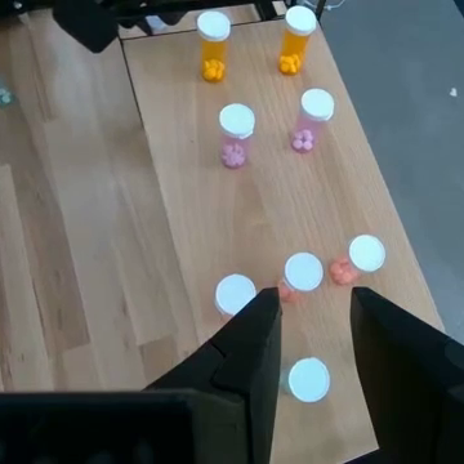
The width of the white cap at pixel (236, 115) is 2.6 centimetres.
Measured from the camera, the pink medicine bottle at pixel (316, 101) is 32.5 centimetres away.
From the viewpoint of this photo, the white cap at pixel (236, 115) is 31.0 centimetres away.
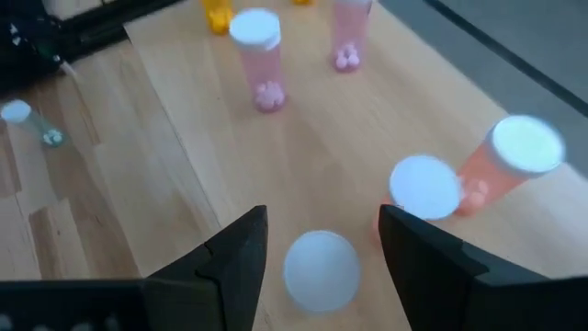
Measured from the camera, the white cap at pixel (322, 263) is 9.8 centimetres away.
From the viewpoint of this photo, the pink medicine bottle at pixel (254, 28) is 15.4 centimetres away.
